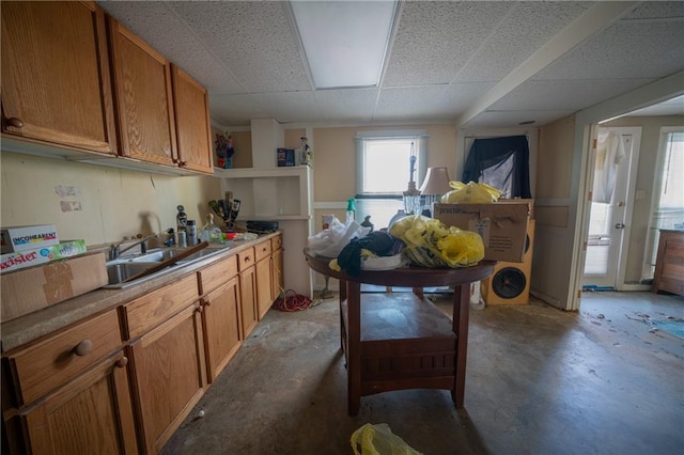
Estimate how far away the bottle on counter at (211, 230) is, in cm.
212.7
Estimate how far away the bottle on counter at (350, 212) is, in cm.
254.1
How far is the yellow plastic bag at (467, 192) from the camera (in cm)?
131.2
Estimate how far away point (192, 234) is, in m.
1.981
